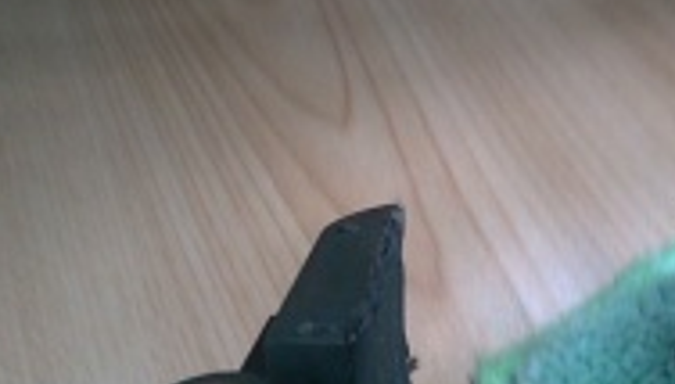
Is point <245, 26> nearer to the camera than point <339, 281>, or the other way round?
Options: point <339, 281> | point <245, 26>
point <339, 281>

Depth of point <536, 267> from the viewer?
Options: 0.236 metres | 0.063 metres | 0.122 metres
0.122 metres

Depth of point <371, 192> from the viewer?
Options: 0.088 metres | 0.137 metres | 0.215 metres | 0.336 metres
0.137 metres

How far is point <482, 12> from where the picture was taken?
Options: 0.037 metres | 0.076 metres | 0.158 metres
0.158 metres

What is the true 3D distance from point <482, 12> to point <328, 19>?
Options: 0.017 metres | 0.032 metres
0.032 metres

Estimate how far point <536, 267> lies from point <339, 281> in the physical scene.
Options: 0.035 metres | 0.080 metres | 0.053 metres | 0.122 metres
0.053 metres

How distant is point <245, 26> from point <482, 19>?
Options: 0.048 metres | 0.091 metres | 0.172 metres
0.048 metres

